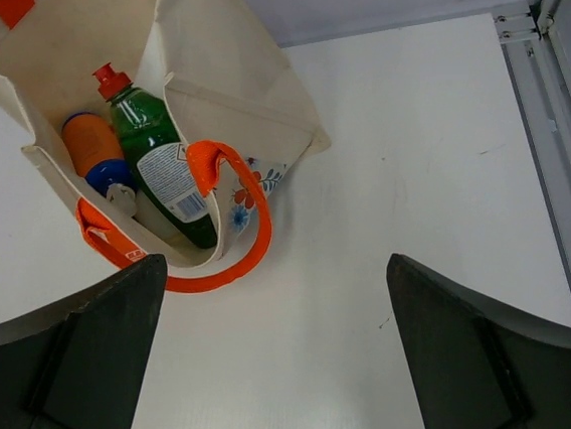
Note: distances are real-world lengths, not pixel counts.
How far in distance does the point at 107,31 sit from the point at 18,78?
0.340ft

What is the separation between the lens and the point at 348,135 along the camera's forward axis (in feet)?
1.67

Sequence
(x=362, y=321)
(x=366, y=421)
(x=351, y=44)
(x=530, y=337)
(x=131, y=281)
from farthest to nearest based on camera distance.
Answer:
(x=351, y=44) > (x=362, y=321) > (x=366, y=421) > (x=131, y=281) > (x=530, y=337)

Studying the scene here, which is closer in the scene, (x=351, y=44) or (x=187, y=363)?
(x=187, y=363)

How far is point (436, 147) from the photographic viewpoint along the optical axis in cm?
47.2

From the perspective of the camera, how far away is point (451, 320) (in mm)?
97

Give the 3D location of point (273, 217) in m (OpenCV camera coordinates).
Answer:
(-0.014, 0.003, 0.484)

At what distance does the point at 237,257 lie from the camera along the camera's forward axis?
18.61 inches

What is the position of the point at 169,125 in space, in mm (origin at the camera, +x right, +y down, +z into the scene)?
(-110, -85, 371)

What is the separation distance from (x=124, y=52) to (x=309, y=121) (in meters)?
0.23

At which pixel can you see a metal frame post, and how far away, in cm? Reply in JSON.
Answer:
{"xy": [546, 57], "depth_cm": 51.1}

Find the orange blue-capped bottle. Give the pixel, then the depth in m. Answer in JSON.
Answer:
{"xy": [94, 147], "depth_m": 0.410}

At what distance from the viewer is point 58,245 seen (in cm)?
54.3

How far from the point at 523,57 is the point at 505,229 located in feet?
0.83

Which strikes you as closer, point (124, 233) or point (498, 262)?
point (124, 233)

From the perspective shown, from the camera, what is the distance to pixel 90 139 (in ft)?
1.38

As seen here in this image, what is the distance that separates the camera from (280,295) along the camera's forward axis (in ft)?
1.45

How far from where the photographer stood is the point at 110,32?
0.43m

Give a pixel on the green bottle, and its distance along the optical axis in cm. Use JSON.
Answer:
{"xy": [159, 163], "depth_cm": 38.2}

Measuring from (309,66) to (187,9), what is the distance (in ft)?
0.86
